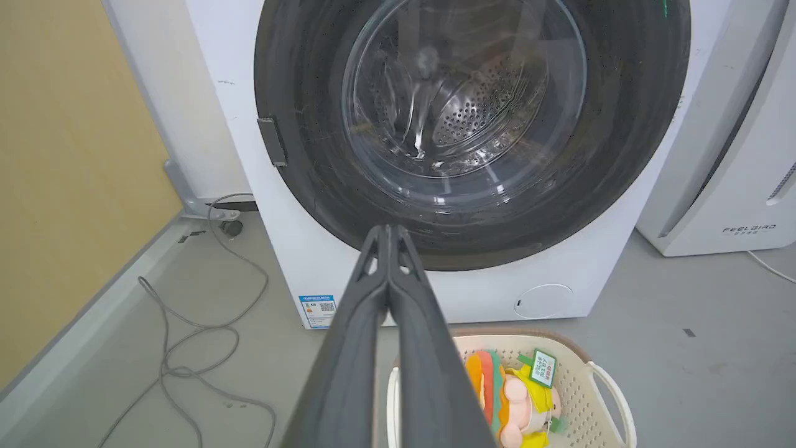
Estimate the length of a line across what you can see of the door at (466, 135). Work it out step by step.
Real size ≈ 47.9 cm
Edges: (262, 135), (663, 135)
Apparent size = 663 - 262 = 401 px
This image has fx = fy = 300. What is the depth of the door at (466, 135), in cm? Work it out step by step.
Depth = focal length * real size / apparent size = 300 * 47.9 / 401 = 35.8 cm
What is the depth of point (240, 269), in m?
0.872
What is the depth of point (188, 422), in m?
0.546
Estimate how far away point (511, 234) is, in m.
0.451
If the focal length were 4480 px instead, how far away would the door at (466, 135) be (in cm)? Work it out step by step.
Depth = focal length * real size / apparent size = 4480 * 47.9 / 401 = 535.1 cm
